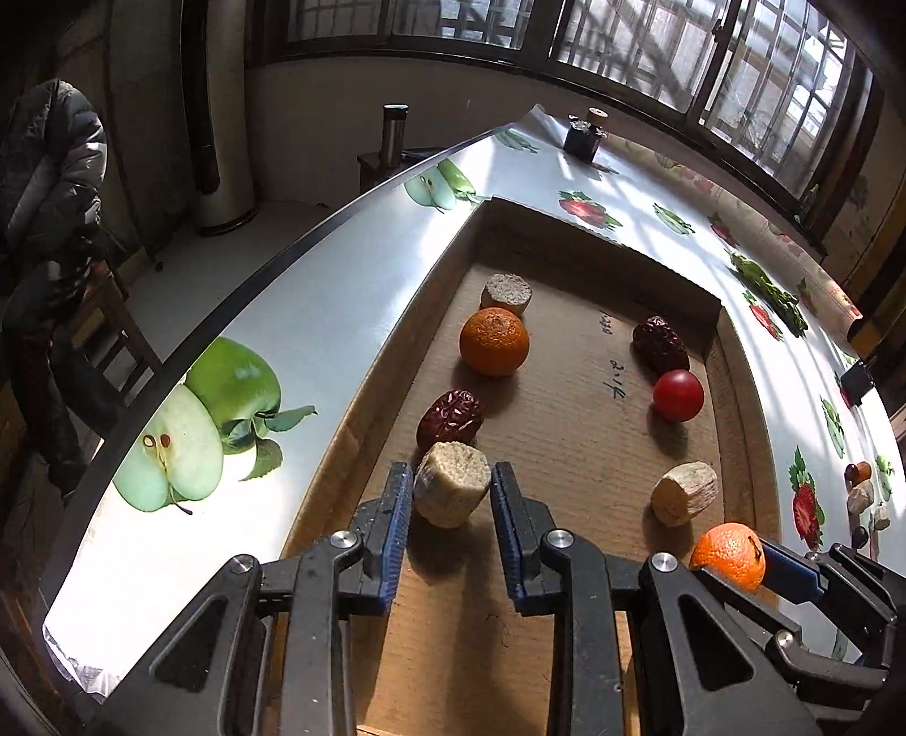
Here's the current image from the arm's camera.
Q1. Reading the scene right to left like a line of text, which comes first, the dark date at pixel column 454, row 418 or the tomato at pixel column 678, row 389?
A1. The tomato

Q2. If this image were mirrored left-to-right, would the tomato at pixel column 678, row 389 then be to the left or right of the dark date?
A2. Left

